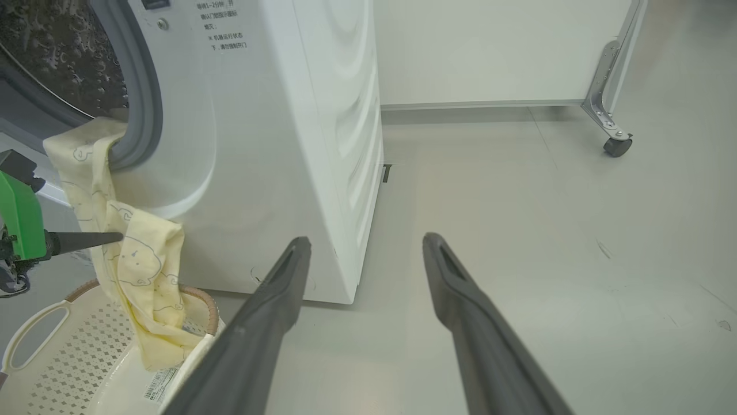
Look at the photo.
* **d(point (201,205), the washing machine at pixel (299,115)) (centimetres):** 19
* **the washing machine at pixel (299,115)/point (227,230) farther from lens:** point (227,230)
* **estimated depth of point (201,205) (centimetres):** 35
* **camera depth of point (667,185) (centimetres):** 62
